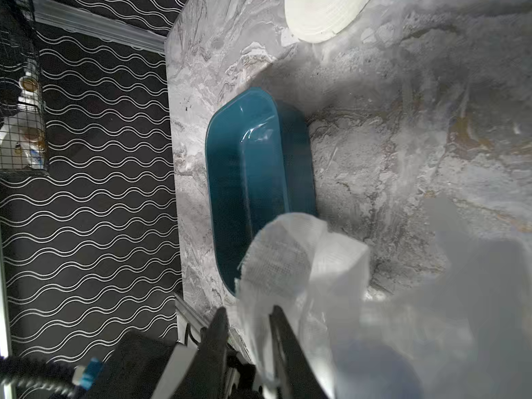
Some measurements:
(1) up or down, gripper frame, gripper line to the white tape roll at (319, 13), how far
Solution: 13.8 cm up.
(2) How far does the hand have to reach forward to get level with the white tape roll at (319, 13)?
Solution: 23.8 cm.
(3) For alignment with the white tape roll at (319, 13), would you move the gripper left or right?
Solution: Right.
